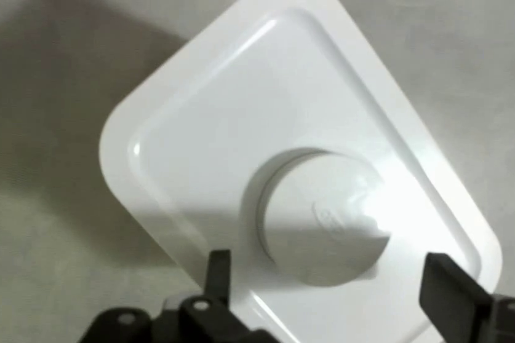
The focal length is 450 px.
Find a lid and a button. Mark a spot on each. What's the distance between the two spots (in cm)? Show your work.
Lid: at (199, 135), depth ≈ 16.1 cm
Button: at (325, 216), depth ≈ 16.3 cm
Gap across the image ≈ 5.3 cm
Depth gap = 16.3 - 16.1 = 0.2 cm
Straight-line distance = √(gap across the image² + depth gap²) = √(5.3² + 0.2²) = 5.3 cm
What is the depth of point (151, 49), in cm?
29.6
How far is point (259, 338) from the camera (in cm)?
9.9
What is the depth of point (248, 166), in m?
0.166
